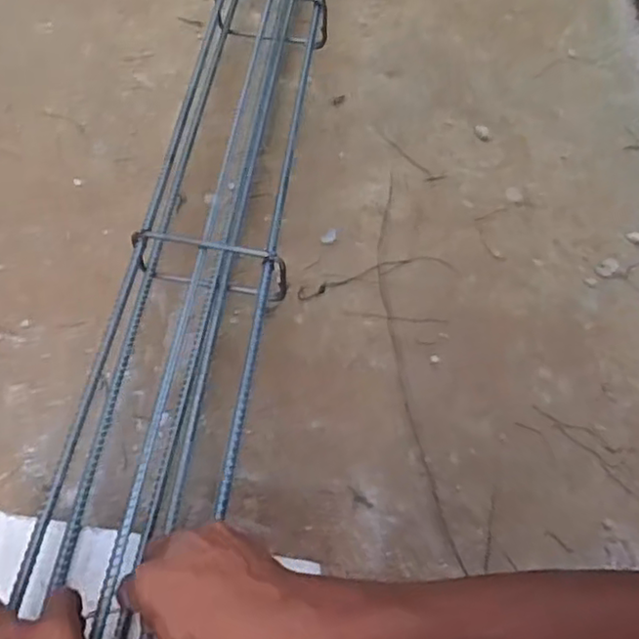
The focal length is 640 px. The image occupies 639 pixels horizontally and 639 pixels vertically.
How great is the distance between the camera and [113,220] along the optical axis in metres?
0.730

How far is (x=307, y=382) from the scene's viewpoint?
0.681m

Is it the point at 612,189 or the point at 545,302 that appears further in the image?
the point at 612,189

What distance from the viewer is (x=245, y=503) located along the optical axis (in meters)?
0.618

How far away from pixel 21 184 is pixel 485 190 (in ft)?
1.825

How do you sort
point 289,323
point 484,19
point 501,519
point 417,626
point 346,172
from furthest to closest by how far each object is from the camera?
point 484,19
point 346,172
point 289,323
point 501,519
point 417,626

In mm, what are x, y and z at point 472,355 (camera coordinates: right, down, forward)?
(158, 34, 679)

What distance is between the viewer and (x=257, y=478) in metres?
0.625

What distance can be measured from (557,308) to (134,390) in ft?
1.517

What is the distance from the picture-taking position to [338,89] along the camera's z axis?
83.7 centimetres

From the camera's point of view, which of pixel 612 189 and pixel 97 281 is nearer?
pixel 97 281

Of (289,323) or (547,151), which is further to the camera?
(547,151)

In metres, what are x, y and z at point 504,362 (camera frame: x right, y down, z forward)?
(0.191, 0.042, 0.677)

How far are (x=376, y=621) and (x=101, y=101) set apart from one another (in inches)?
26.85

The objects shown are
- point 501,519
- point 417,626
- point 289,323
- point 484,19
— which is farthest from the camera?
point 484,19

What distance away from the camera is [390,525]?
2.028 ft

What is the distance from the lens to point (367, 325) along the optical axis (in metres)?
0.696

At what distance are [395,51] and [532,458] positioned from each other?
0.578m

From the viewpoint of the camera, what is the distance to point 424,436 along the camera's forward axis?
647mm

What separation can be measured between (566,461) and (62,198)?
2.006ft

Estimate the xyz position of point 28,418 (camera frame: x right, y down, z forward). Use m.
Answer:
(-0.278, 0.092, 0.627)

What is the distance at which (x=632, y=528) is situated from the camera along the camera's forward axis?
0.633m

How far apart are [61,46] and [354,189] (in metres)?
0.468
